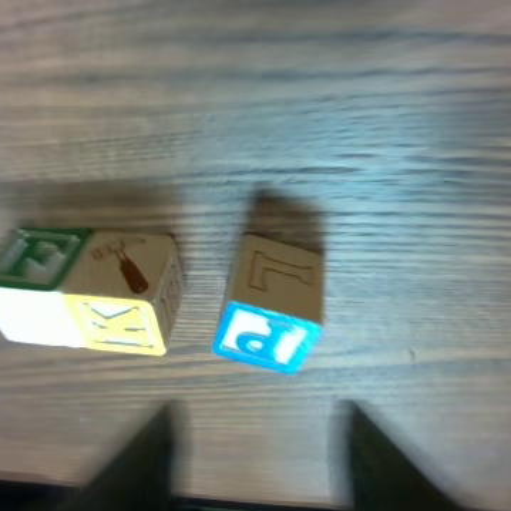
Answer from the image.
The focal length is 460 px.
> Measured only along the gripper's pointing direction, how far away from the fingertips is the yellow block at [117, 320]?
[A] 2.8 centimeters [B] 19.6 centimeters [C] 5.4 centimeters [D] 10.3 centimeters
C
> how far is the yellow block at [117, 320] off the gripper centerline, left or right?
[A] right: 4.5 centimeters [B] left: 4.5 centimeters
B
